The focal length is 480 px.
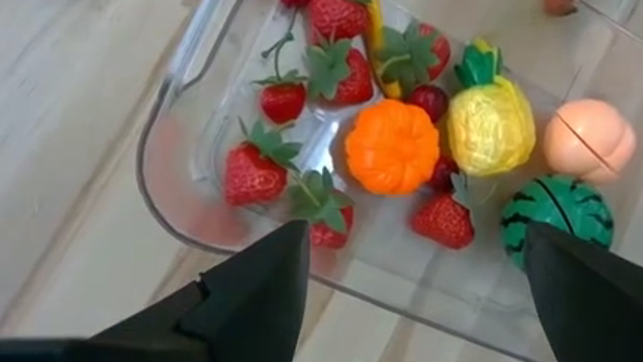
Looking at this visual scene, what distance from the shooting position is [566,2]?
301mm

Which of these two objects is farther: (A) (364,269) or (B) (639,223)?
(B) (639,223)

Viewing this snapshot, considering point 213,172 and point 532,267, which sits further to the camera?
point 213,172

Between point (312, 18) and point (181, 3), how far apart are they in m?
0.07

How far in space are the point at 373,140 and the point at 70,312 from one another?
0.18 meters

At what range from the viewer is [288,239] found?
9.5 cm

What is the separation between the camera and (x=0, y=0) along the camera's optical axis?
9.90 inches

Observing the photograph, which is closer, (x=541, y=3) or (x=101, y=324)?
(x=101, y=324)

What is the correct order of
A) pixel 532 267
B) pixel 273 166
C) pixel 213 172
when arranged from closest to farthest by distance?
1. pixel 532 267
2. pixel 273 166
3. pixel 213 172

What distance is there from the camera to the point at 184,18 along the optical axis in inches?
10.46

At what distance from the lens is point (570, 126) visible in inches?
10.35

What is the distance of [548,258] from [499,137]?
6.64 inches

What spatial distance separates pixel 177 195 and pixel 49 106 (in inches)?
3.00

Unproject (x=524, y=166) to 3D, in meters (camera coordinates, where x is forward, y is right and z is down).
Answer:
(0.292, 0.129, -0.009)

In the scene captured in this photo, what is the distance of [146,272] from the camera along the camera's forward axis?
0.873 feet

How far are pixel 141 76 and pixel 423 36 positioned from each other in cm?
15.2

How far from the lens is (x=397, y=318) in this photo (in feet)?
0.95

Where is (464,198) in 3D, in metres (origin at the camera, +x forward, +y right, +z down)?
(0.258, 0.078, 0.009)

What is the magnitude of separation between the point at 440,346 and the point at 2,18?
298mm

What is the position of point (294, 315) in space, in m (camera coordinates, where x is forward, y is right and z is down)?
(0.094, -0.005, 0.026)

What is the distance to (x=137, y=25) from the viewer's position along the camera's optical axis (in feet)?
0.86

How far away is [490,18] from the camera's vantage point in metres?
0.30

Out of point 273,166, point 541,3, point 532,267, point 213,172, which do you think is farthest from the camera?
point 541,3
